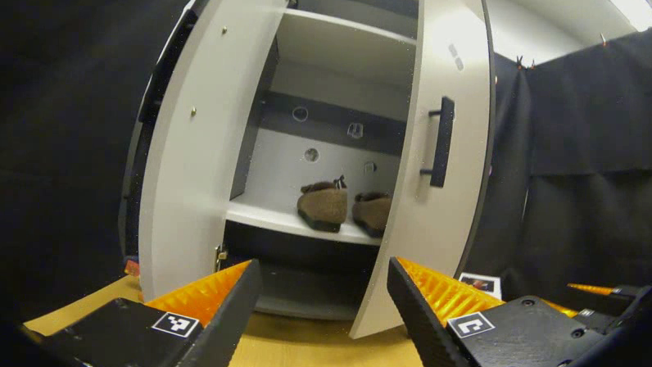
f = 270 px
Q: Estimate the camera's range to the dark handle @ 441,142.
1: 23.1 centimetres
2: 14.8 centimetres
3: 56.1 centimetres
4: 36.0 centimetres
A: 4
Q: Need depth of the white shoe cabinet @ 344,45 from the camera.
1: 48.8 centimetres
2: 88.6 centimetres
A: 1
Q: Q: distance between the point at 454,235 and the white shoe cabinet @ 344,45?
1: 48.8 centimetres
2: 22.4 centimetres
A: 1
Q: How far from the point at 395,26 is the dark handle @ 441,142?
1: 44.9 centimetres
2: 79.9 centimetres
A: 1
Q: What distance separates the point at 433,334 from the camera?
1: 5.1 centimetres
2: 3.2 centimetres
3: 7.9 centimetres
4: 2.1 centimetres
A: 3
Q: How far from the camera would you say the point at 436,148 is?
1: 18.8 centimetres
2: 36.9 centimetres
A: 2
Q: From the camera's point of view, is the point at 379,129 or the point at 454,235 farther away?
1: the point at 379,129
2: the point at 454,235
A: 1
